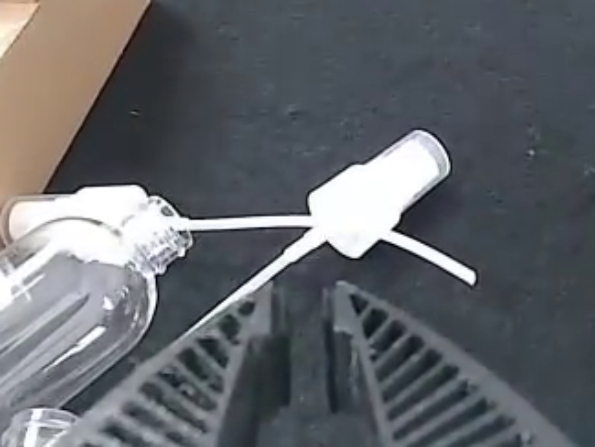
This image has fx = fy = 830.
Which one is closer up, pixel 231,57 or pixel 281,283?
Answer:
Pixel 281,283 is closer to the camera.
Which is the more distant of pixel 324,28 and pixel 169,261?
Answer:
Farther: pixel 324,28
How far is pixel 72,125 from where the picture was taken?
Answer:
Looks like 29.1 centimeters.
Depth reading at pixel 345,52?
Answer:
Approximately 30.1 centimeters.
